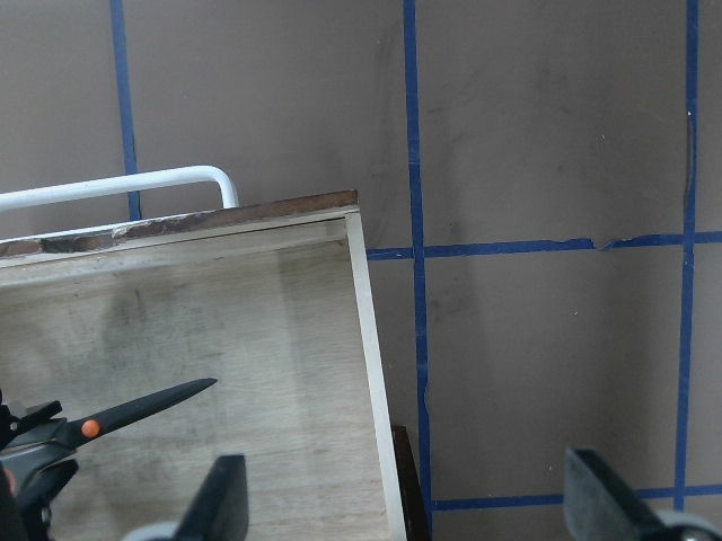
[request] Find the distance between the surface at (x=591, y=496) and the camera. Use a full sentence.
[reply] The estimated depth of the surface at (x=591, y=496) from the camera is 12.8 cm.
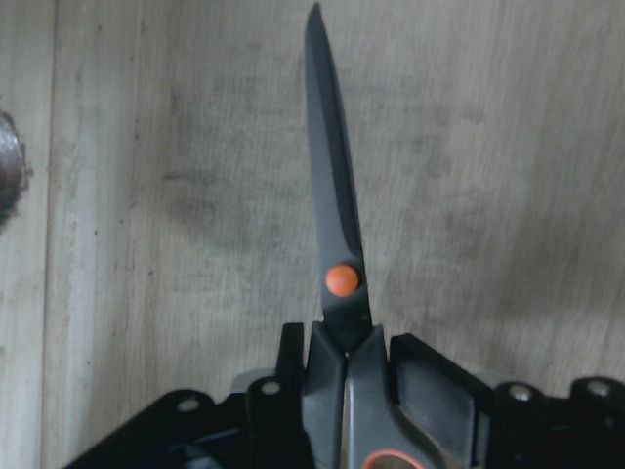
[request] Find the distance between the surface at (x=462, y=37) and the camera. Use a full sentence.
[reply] The estimated depth of the surface at (x=462, y=37) from the camera is 16.4 cm.
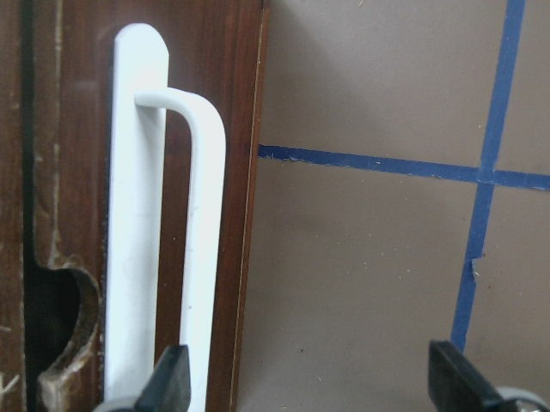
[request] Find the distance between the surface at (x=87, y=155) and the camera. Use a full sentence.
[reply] The estimated depth of the surface at (x=87, y=155) from the camera is 13.0 cm.
